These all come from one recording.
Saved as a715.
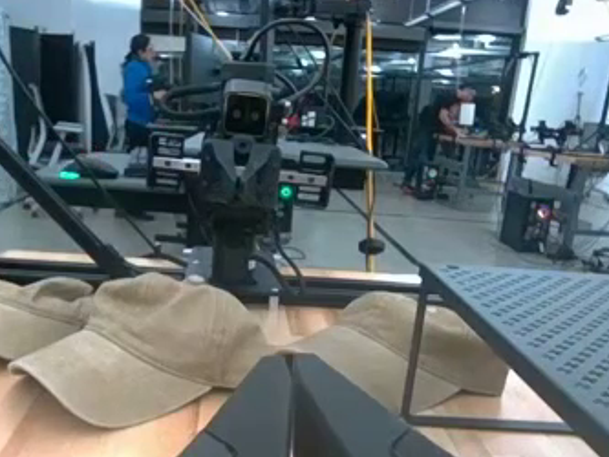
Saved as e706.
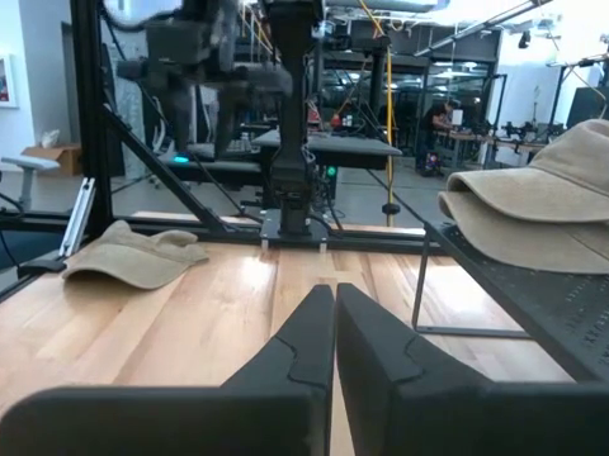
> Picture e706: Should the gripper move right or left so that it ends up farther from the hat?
left
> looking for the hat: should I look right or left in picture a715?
left
